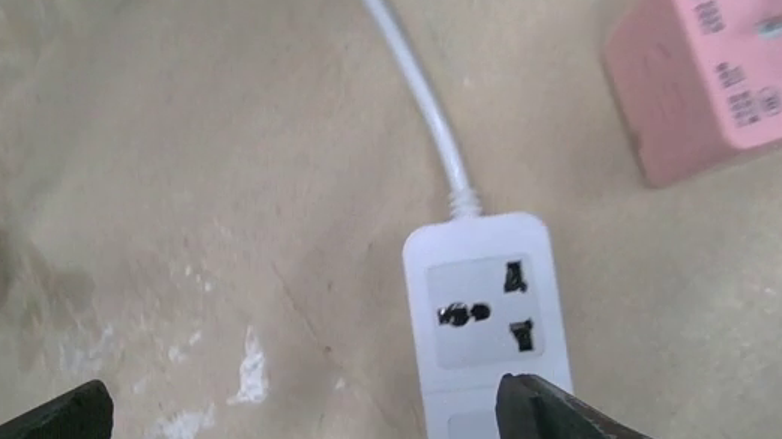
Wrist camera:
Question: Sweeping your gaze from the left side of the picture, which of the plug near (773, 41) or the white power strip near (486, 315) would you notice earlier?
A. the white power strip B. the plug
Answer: A

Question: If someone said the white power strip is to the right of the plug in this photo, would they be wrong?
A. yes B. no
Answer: A

